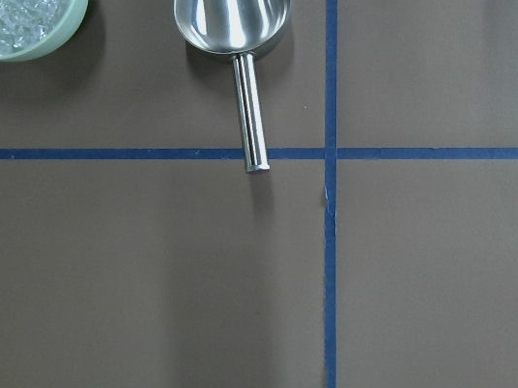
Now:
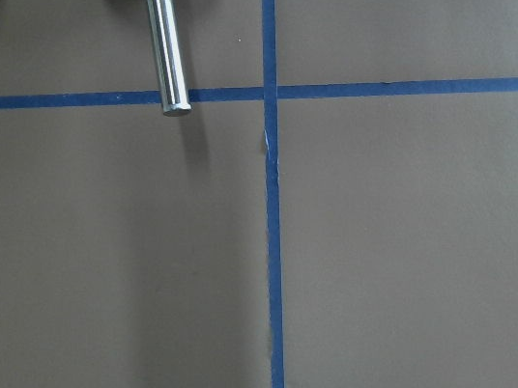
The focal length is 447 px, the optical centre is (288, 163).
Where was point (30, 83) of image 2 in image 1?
[120, 138]
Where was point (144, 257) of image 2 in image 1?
[213, 296]
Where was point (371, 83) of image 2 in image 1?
[420, 148]
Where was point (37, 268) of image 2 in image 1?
[115, 303]
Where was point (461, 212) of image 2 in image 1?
[499, 266]
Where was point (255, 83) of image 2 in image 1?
[318, 145]
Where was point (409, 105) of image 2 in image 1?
[453, 168]
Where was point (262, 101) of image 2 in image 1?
[323, 161]
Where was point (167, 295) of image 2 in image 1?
[232, 332]
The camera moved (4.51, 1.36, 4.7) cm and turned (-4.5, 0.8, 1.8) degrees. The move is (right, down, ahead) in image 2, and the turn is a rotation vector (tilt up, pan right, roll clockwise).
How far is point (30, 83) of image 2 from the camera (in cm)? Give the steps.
In image 1: (120, 138)
Lens distortion: small
Corrected for the turn = (120, 138) rotated by (4.5, -0.8, -1.8) degrees = (110, 108)
Shift in x = 110 − 30 = 80 px
Pixels from centre = 110 − 288 = -178 px
Depth = (focal length × move right − pixels from centre × move ahead) ÷ shift = (447 × 4.51 − (-178) × 4.7) ÷ 80 = (2015.97 − (-836.6)) ÷ 80 = 2852.57 ÷ 80 = 35.7 cm
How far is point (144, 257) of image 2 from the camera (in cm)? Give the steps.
In image 1: (213, 296)
Lens distortion: small
Corrected for the turn = (213, 296) rotated by (4.5, -0.8, -1.8) degrees = (212, 261)
Shift in x = 212 − 144 = 68 px
Pixels from centre = 212 − 288 = -76 px
Depth = (focal length × move right − pixels from centre × move ahead) ÷ shift = (447 × 4.51 − (-76) × 4.7) ÷ 68 = (2015.97 − (-357.2)) ÷ 68 = 2373.17 ÷ 68 = 34.9 cm
